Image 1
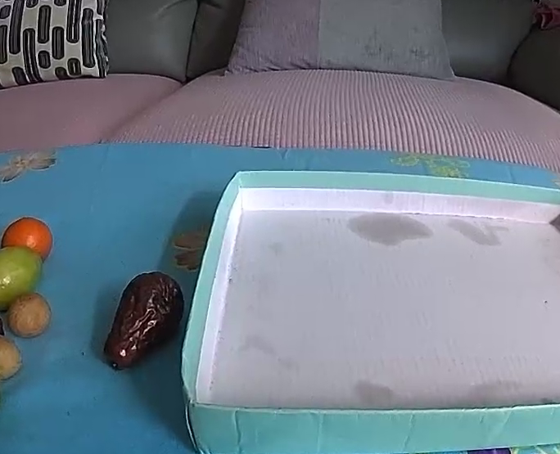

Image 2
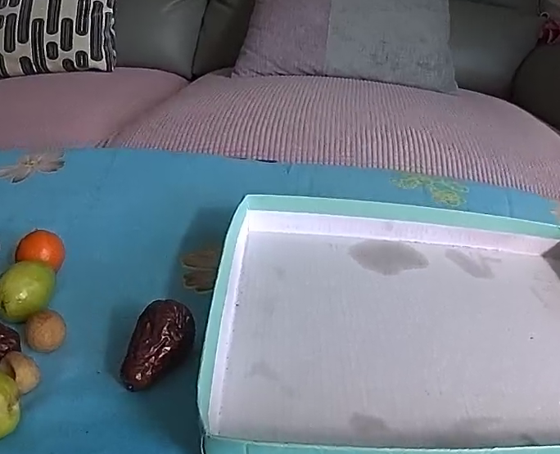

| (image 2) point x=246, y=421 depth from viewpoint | 240 millimeters |
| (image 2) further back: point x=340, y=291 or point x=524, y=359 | point x=340, y=291 |
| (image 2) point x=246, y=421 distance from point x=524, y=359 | 181 millimeters |
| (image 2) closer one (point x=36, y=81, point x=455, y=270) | point x=455, y=270 |
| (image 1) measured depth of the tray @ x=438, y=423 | 179 millimeters |
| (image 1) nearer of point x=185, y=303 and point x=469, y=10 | point x=185, y=303 |
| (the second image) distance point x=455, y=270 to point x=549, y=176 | 335 millimeters |
